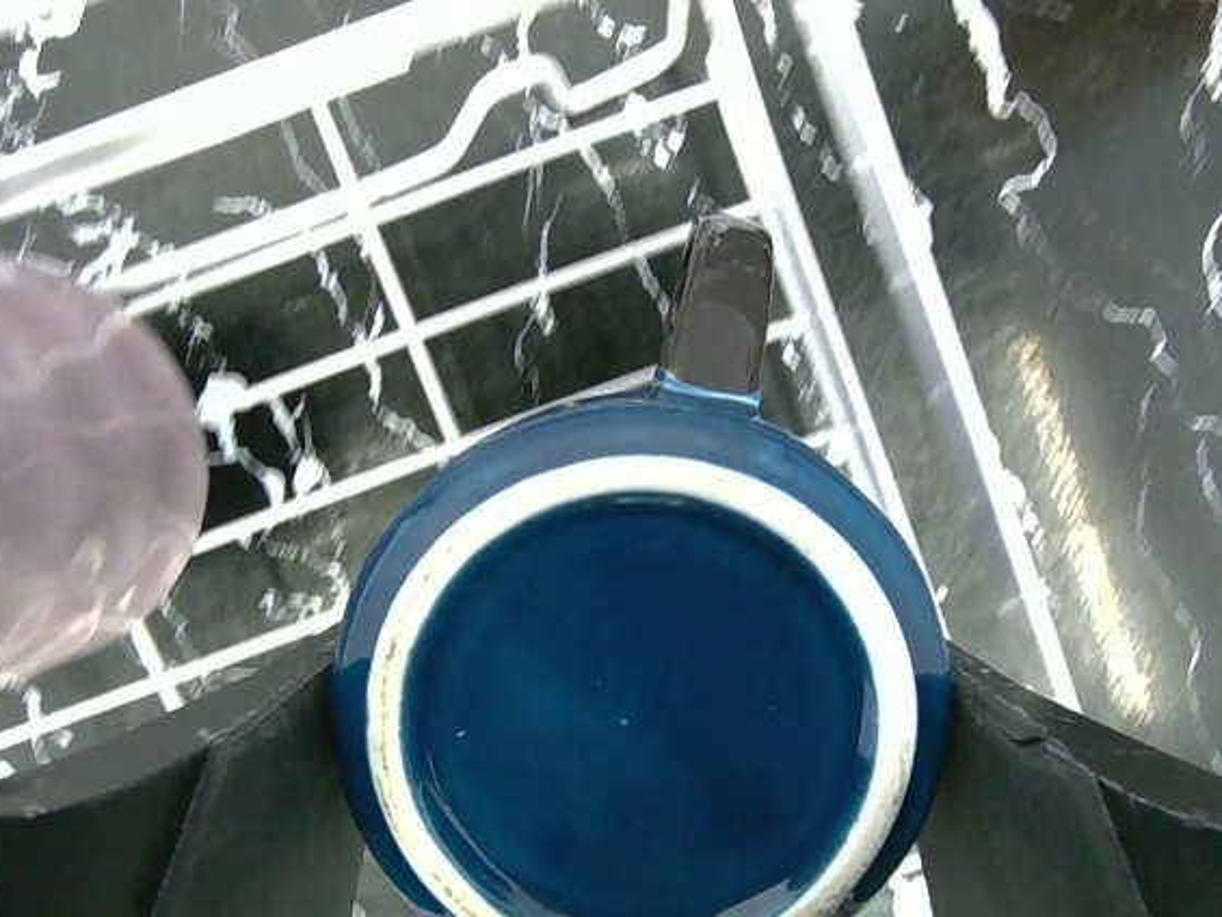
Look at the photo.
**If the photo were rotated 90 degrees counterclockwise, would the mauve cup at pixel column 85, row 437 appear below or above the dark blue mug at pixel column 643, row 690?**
below

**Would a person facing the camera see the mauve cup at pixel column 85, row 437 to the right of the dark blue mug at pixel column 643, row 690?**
yes

